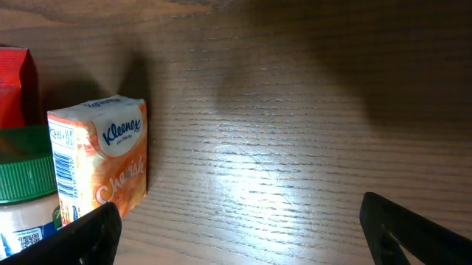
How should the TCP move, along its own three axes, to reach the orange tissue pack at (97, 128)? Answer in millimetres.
It's 67 mm to the left, 24 mm up and 35 mm forward in the gripper's frame.

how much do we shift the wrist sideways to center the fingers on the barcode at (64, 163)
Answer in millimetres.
Probably 85 mm to the left.

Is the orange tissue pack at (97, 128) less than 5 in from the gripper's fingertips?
yes

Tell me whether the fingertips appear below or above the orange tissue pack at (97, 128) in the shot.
In the shot, the fingertips are below the orange tissue pack at (97, 128).

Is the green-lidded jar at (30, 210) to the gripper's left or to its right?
My answer: left.

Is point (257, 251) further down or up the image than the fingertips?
In the image, point (257, 251) appears further down.

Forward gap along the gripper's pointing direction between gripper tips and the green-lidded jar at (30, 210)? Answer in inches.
Something like 1.1 in.

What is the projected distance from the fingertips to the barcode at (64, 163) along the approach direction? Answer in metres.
The barcode at (64, 163) is 0.029 m ahead.

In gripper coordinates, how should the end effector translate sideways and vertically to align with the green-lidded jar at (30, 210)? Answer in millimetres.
To line the gripper up with the green-lidded jar at (30, 210) in its own frame, it should move 113 mm to the left and 24 mm down.

